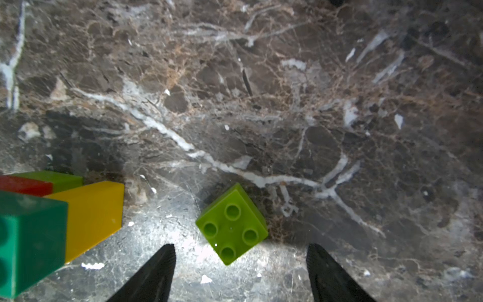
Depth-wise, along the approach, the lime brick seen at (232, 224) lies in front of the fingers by 9 millimetres.
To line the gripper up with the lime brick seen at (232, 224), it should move 4 millimetres to the left and 10 millimetres up.
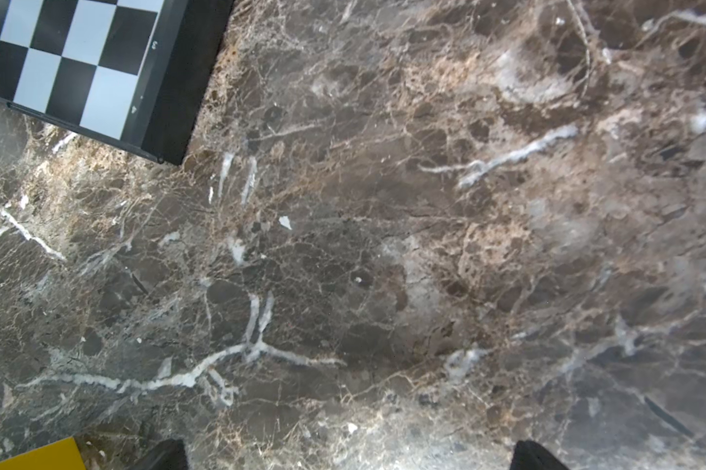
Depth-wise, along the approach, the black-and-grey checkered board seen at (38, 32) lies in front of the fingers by 171 millimetres.
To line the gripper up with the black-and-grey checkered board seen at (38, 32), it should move 186 millimetres to the left and 115 millimetres up.
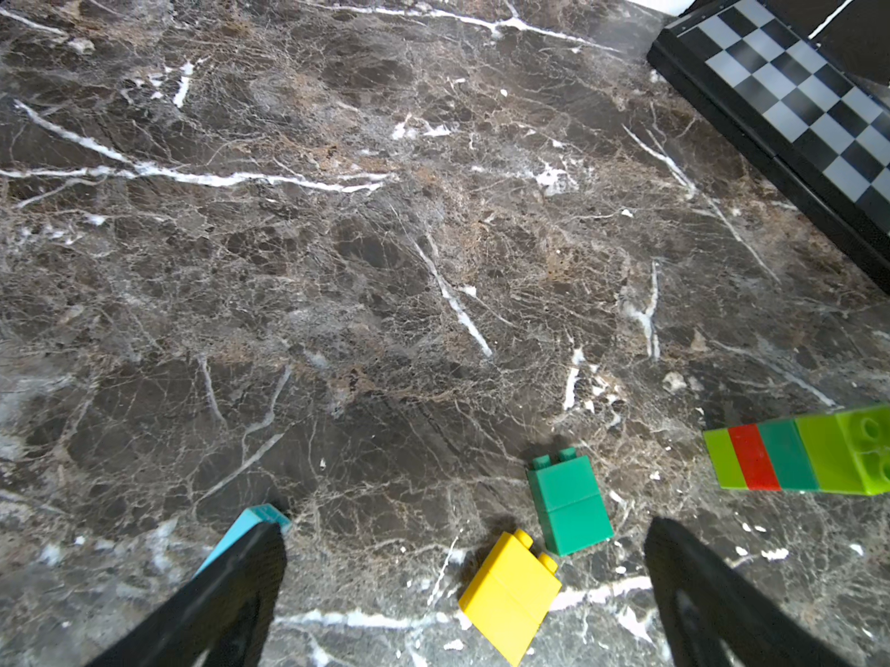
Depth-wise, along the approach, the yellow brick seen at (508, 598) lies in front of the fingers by 38 millimetres.
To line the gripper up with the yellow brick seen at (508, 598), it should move 23 millimetres to the right and 97 millimetres down.
